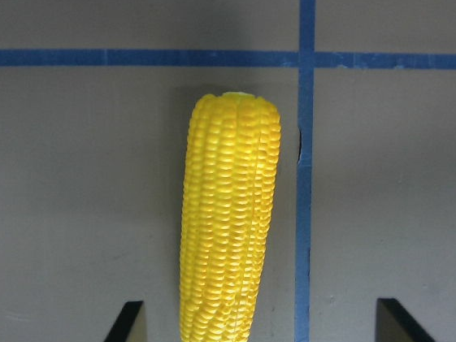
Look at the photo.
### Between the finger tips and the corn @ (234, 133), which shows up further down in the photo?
The finger tips.

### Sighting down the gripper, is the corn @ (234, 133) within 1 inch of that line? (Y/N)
N.

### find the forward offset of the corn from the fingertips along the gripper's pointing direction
Approximately 1.4 inches.

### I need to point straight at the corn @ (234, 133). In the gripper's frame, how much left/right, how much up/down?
Left: 0.4 inches / up: 2.9 inches.

